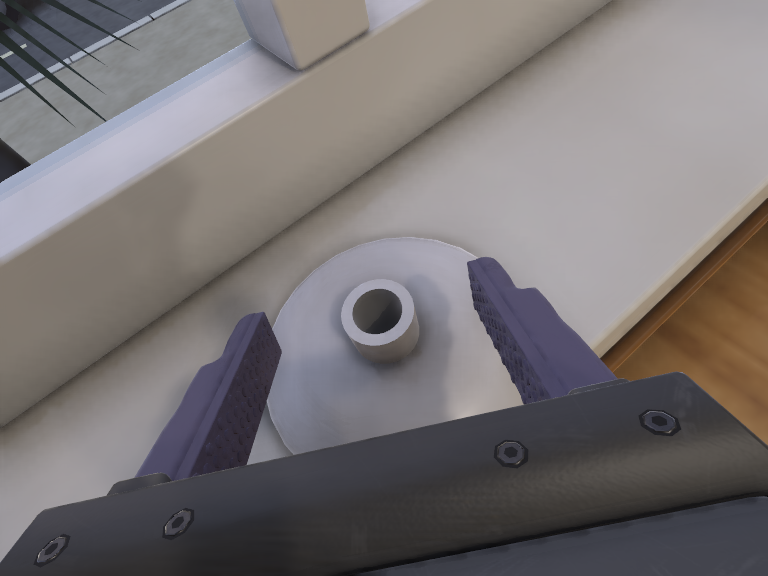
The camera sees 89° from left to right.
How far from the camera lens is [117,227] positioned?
19.9 cm

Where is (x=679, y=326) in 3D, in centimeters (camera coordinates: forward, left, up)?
(33.8, -25.3, -3.3)

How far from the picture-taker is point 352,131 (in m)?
0.25

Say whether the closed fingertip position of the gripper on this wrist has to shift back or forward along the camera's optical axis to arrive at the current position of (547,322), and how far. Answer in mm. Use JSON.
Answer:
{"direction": "back", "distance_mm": 51}

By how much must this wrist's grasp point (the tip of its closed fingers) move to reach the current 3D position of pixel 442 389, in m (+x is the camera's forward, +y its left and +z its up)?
(0.018, -0.031, -0.036)

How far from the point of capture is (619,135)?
0.854ft

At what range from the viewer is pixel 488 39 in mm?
275

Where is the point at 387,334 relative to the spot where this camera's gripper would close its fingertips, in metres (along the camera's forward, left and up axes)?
(0.010, -0.007, -0.011)

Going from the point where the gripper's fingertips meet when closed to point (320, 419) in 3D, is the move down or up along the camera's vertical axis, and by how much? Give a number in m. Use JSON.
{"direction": "down", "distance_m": 0.050}

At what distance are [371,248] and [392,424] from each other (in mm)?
98

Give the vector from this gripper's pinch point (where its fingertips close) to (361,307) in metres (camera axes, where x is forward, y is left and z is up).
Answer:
(0.028, 0.005, -0.001)

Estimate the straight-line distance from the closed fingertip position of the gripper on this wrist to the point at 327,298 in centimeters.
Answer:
5.8

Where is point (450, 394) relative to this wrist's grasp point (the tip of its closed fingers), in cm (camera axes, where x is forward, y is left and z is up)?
(1.7, -3.4, -3.8)

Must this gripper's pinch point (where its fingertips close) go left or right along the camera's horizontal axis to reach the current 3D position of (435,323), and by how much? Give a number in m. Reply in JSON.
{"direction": "right", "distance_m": 0.030}

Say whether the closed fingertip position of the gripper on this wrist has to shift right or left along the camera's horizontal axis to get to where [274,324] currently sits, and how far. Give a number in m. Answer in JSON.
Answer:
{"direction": "left", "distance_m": 0.056}

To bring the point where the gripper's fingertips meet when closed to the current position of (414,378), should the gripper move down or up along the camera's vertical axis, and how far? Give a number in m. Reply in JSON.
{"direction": "down", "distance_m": 0.032}

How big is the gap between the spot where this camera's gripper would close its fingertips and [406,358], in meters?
0.04

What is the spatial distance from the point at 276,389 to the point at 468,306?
0.334 ft

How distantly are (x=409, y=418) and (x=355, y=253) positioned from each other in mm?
97

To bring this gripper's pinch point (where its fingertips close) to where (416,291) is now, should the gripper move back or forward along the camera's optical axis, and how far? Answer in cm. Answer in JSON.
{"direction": "forward", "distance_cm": 4.4}
